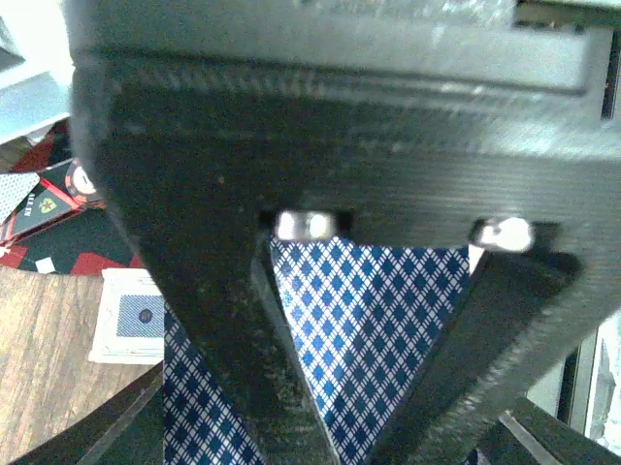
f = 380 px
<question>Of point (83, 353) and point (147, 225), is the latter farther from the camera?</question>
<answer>no</answer>
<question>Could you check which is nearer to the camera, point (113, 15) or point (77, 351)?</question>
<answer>The nearer one is point (113, 15).</answer>
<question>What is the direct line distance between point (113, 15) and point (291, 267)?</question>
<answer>About 5.0 cm.</answer>
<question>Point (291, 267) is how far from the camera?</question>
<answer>It's 7.2 cm away.</answer>
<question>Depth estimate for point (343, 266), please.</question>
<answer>7.3 cm or so.</answer>
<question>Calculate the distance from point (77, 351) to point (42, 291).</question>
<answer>Best guess: 5.6 cm.</answer>
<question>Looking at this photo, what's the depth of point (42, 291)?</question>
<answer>About 28.8 cm.</answer>
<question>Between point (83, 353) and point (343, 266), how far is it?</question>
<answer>It's about 28.0 cm.</answer>
